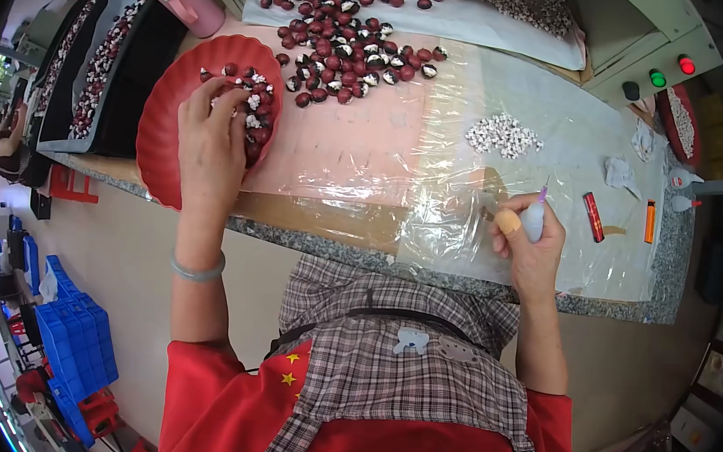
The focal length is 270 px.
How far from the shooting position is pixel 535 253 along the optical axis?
221 mm

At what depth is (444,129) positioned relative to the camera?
12.01 inches

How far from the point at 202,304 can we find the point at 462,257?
0.311m

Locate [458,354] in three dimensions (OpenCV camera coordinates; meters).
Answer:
(0.097, 0.130, 0.238)

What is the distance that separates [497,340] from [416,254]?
0.264m

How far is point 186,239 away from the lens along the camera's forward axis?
0.228m

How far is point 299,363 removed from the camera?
0.225 m

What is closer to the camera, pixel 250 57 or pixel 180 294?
pixel 180 294

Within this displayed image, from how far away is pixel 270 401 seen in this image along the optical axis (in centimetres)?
17.9

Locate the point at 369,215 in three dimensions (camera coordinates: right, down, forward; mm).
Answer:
(9, -13, 318)

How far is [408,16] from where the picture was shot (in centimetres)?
29.0

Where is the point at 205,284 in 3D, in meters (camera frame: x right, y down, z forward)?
(-0.168, 0.063, 0.252)

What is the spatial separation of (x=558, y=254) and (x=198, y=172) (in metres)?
0.351

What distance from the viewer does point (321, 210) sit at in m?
0.321

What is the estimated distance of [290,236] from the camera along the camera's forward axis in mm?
333

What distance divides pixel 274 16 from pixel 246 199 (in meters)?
0.284

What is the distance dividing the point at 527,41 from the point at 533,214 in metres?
0.288

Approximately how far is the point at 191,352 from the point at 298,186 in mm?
236

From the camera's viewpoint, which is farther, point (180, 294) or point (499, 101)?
point (499, 101)

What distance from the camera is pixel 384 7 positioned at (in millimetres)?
289
